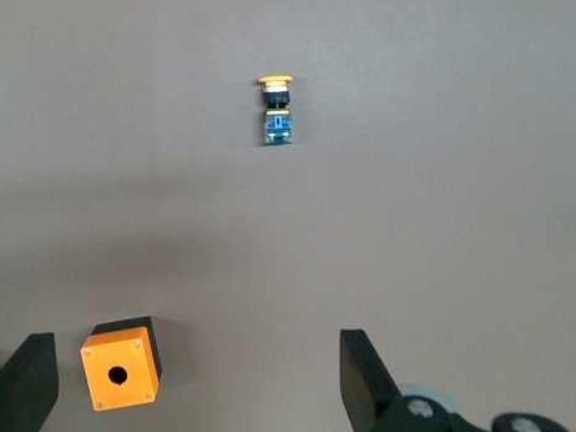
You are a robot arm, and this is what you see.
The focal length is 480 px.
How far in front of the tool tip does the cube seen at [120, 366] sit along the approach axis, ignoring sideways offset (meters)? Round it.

approx. 0.36 metres

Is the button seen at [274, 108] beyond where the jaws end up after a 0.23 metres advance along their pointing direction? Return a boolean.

true

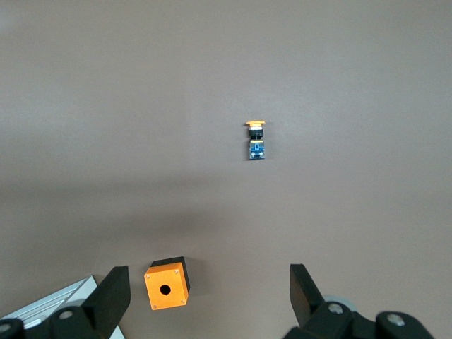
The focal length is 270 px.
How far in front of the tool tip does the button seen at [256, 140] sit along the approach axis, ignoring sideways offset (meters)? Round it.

approx. 0.39 metres

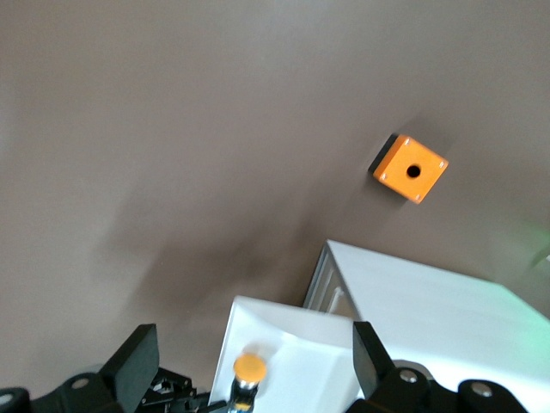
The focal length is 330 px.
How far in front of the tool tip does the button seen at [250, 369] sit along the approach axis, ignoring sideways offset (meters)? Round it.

approx. 0.19 metres

